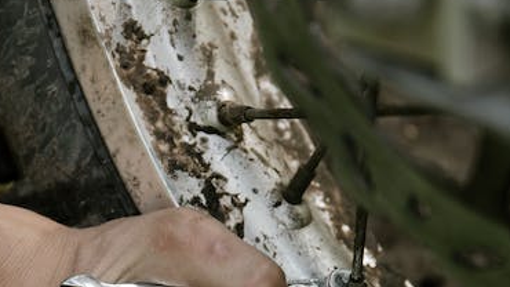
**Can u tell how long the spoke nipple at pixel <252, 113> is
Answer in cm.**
It's about 3.6 centimetres long.

